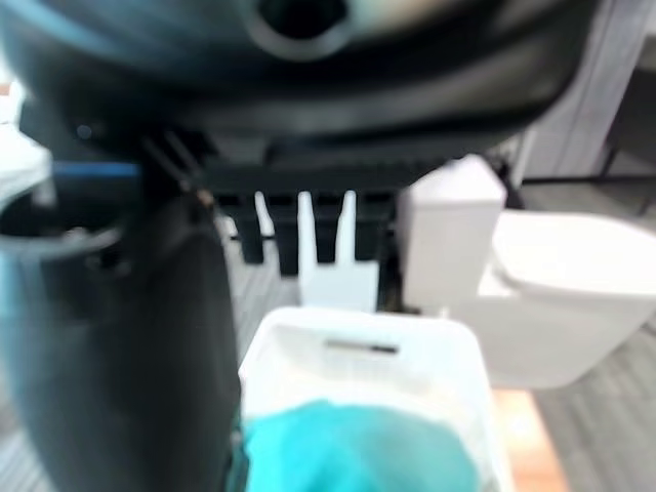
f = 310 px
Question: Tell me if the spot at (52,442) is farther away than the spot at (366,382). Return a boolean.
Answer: False

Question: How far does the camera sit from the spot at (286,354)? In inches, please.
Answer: 16.3 in.

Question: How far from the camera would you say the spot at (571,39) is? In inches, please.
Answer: 1.9 in.

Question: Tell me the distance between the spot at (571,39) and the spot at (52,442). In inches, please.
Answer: 4.8 in.

